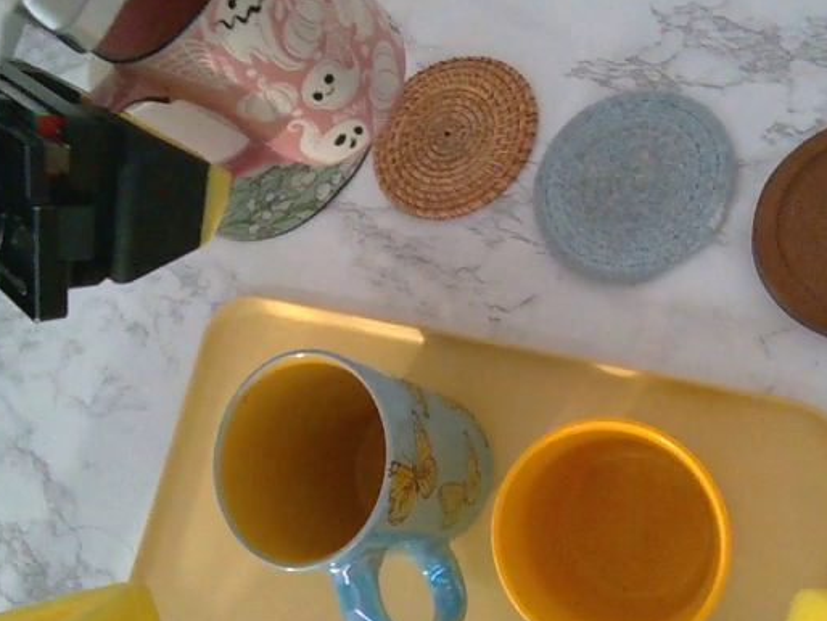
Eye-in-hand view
To bring the blue butterfly mug at (348, 465) and the gripper together by moving only the blue butterfly mug at (348, 465), which way should it go in the camera view: left or right?
Answer: Right.
In the camera's view, should the gripper head right or left to get from the blue butterfly mug at (348, 465) to the orange mug at (613, 538)?
Answer: Right.
Where would you grab the orange mug at (613, 538), its right or left side, to pull it out toward the nearest side edge of the image?
Answer: Right.
In standard image coordinates, is the x value of the grey-blue coaster at (634, 177) greater than half the image width?
Answer: Yes.
